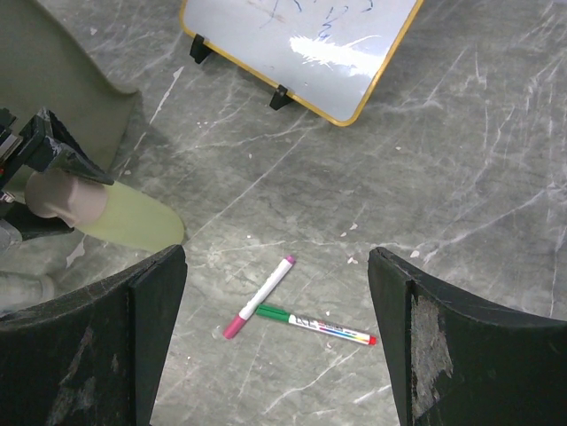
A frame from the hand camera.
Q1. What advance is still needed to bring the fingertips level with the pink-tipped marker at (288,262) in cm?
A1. 13.6

